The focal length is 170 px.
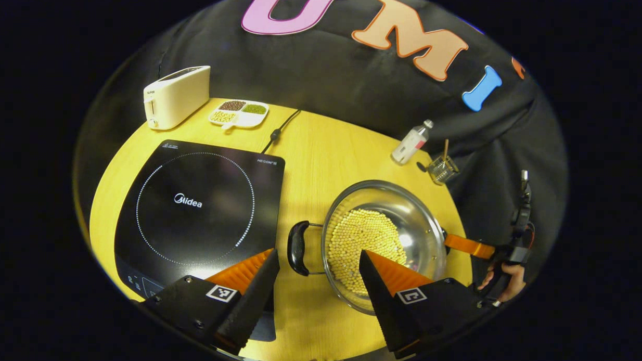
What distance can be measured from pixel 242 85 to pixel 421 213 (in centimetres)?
63.5

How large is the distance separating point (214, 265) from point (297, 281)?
4.82 inches

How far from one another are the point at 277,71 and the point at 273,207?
1.478 ft

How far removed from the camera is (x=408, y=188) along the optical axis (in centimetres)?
43.0

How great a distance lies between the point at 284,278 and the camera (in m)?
0.199

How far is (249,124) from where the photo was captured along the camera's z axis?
37.9 cm

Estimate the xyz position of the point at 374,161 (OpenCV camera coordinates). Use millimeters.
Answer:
(153, -62, 457)

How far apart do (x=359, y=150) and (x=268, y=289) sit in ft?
1.479

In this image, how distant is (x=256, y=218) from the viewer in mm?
203

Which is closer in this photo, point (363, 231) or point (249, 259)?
point (249, 259)

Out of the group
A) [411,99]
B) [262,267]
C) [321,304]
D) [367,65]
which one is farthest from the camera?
[411,99]

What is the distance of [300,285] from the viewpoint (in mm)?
198

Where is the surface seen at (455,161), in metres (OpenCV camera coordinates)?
(0.601, -0.100, 0.562)

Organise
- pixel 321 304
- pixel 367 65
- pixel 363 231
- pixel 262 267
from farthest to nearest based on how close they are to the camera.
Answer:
pixel 367 65 > pixel 363 231 > pixel 321 304 > pixel 262 267

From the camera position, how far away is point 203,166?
0.219 metres

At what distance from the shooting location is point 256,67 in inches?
14.37

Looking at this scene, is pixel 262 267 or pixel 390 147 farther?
pixel 390 147

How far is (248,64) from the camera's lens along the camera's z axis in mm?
353

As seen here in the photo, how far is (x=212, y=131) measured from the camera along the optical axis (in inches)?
13.27

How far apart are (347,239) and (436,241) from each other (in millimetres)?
177

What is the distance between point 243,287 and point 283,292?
0.495 ft

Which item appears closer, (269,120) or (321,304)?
(321,304)

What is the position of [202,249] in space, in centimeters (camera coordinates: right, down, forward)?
(-14.3, 9.3, 14.7)
